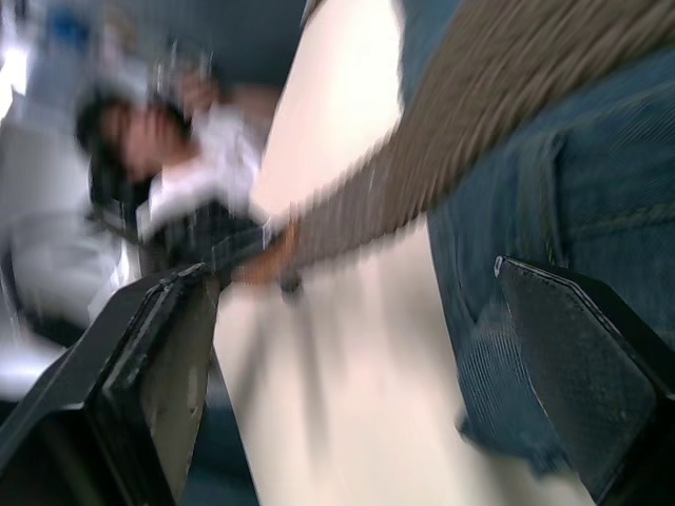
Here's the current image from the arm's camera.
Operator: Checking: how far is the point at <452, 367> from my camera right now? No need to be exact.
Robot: 6 in
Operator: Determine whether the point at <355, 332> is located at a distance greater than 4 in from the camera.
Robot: yes
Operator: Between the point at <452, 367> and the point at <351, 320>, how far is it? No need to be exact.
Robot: 4 in
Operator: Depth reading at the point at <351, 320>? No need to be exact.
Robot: 10 in
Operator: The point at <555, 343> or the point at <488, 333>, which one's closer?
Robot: the point at <555, 343>
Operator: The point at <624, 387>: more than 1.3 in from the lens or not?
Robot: yes
